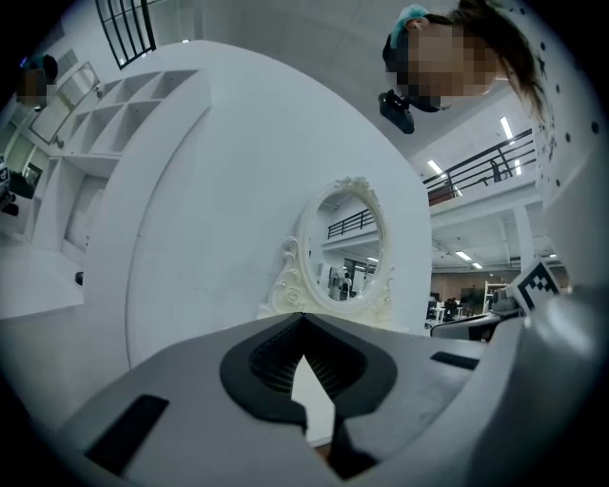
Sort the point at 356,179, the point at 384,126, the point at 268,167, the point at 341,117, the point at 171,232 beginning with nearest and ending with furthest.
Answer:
1. the point at 171,232
2. the point at 268,167
3. the point at 356,179
4. the point at 341,117
5. the point at 384,126

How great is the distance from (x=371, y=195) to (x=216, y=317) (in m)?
0.96

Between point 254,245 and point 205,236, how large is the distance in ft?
0.69

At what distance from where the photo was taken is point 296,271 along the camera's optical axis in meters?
0.57

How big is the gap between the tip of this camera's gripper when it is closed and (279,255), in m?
0.50

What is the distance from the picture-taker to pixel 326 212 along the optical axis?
69.6 cm

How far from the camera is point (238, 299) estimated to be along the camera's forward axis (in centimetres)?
53.0

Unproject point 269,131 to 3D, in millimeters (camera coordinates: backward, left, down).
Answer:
(-667, 187, -624)

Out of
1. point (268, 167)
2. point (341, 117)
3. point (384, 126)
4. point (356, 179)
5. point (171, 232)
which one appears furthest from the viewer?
point (384, 126)

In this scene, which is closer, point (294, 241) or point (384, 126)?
point (294, 241)

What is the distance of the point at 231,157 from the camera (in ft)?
1.94

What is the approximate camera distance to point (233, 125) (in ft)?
2.01

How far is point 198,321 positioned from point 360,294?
2.501 ft

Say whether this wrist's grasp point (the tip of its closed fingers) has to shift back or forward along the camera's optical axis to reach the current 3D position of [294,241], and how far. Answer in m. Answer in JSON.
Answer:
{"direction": "forward", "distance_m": 0.469}

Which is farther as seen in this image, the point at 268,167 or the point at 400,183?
the point at 400,183

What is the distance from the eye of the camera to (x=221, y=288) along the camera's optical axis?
1.694ft

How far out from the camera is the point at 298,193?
2.172 feet

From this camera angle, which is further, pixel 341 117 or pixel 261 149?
pixel 341 117

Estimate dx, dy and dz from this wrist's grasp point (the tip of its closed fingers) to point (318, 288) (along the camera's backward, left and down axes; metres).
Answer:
(-0.483, -0.054, 0.135)

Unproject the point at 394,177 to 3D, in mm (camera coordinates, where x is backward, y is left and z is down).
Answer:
(-926, -685, -507)

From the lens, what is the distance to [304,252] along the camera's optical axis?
0.59 meters

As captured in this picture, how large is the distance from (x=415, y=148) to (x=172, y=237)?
6.01 m

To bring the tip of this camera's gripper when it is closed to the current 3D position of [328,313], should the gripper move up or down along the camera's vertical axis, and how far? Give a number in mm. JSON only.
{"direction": "down", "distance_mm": 252}

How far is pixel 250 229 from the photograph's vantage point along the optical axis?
58.0 centimetres

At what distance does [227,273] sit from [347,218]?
2.072ft

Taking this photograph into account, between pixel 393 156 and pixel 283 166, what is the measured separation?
98.1 centimetres

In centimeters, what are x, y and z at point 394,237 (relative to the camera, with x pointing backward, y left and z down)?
(-81.7, -56.9, -4.4)
